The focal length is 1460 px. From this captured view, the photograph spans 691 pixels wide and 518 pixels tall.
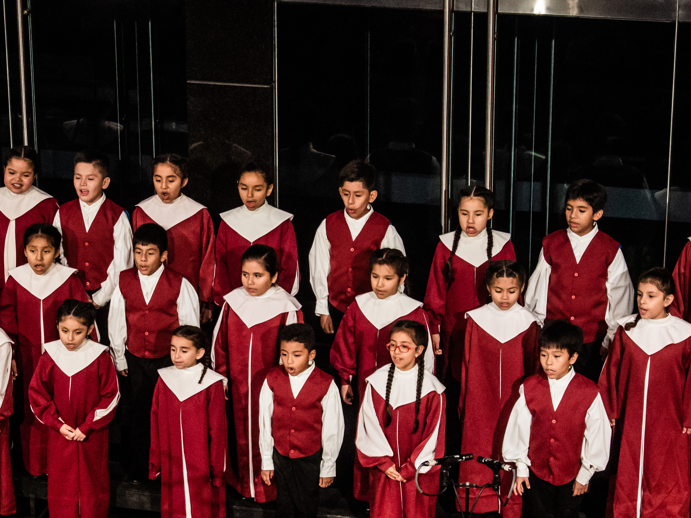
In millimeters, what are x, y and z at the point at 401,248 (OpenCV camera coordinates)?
(286, -53, 7555)

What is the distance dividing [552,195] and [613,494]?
202 cm

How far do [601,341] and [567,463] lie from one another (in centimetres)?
98

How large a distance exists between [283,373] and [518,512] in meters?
1.38

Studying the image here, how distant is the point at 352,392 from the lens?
739cm

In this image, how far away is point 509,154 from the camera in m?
8.40

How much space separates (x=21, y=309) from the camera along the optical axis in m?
7.54

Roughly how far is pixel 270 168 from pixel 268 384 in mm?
1541

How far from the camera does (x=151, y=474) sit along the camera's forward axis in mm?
7081

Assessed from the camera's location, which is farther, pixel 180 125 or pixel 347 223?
pixel 180 125

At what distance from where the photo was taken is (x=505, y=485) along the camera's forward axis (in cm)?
720

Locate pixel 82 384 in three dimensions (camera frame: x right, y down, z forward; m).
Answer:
(-1.28, 0.61, 7.05)

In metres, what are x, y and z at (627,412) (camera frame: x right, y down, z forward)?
(1.34, 0.73, 7.01)

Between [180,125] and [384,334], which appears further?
[180,125]

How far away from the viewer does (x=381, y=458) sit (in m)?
6.79

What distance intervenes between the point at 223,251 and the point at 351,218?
0.72 meters

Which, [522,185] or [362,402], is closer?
[362,402]

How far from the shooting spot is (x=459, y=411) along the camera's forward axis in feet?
24.2

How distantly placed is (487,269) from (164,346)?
66.1 inches

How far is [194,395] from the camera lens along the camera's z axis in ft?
23.0

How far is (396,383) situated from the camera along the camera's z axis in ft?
22.3
